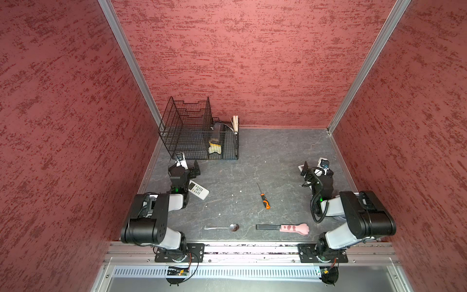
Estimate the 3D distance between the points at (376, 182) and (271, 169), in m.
0.514
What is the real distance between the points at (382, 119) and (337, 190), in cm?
41.1
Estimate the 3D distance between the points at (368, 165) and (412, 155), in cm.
24.2
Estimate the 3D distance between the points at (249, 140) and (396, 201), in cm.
79.0
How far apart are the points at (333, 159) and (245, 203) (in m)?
0.605
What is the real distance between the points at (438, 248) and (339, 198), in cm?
37.6
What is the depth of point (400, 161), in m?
0.742
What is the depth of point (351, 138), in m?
1.060
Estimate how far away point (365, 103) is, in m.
0.950
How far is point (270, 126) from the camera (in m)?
1.276
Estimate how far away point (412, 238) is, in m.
0.688
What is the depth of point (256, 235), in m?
0.803
